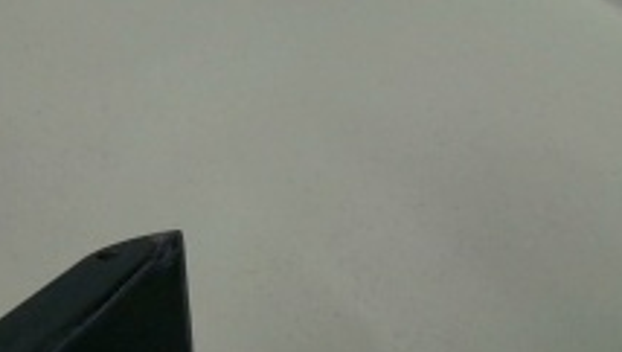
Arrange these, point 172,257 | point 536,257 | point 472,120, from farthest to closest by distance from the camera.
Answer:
point 472,120 → point 536,257 → point 172,257

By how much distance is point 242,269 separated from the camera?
6.56 inches

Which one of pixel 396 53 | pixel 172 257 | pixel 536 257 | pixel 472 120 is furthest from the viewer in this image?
pixel 396 53

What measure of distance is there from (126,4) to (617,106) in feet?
0.591

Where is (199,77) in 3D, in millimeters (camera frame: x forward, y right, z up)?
(219, -35, 32)

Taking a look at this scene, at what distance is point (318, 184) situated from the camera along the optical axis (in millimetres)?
179

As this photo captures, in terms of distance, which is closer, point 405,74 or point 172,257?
point 172,257

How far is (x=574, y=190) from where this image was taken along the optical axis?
6.28 inches

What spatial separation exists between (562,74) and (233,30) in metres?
0.114

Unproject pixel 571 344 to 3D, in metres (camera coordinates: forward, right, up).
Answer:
(0.134, 0.059, -0.038)

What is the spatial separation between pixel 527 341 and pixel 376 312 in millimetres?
36

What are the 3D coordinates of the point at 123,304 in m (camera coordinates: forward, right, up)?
(0.076, -0.021, -0.015)

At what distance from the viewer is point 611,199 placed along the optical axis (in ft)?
0.511

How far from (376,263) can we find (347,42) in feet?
0.286

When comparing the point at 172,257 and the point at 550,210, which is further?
the point at 550,210

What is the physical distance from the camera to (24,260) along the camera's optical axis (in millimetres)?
184

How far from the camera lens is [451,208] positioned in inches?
6.49

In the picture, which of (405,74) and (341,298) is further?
(405,74)

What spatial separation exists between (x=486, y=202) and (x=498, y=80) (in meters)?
0.047

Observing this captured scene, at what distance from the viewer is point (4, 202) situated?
199mm

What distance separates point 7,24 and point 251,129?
4.65 inches

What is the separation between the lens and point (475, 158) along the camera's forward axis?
17.4cm

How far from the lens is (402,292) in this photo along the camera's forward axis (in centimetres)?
15.2
